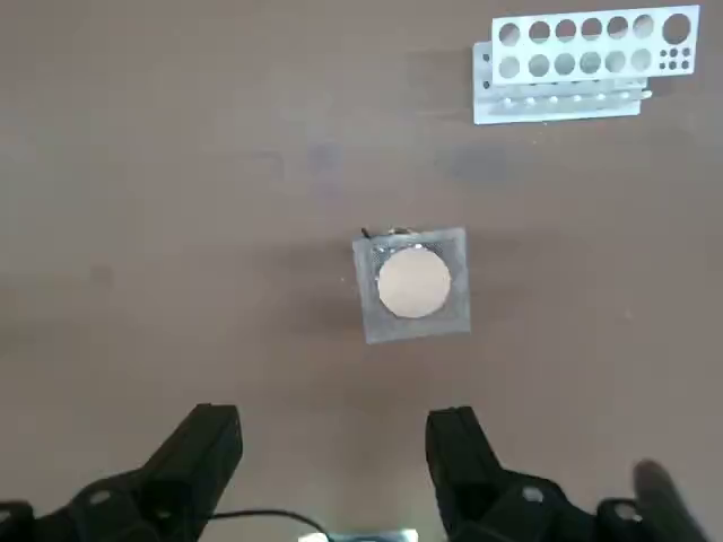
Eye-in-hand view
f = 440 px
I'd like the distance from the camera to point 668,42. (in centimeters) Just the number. 47.6
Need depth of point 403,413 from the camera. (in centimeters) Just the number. 68.2
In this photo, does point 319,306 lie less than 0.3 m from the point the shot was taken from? No
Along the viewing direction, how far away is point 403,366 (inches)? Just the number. 26.1
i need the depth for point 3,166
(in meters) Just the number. 0.596
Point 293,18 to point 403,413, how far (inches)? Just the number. 22.9
